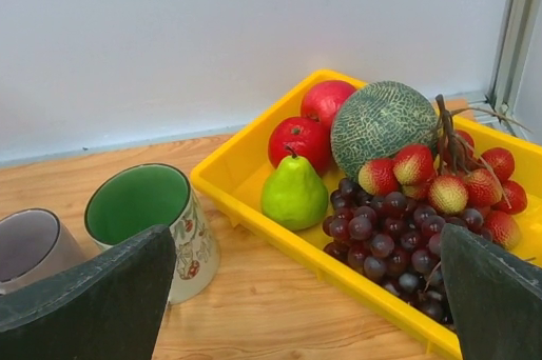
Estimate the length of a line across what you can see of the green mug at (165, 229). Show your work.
Physical size ≈ 14.4 cm
Edges: (105, 182), (217, 270)
Size in the image = sqrt((217 - 105)^2 + (270 - 182)^2) = 142 px
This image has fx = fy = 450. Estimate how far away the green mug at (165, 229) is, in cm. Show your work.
Distance from the camera = focal length * physical size / size in the image = 450 * 14.4 / 142 = 45.6 cm
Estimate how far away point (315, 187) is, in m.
0.476
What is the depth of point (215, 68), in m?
0.609
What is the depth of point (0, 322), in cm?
7.0
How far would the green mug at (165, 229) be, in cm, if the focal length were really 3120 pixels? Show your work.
Distance from the camera = focal length * physical size / size in the image = 3120 * 14.4 / 142 = 316.4 cm
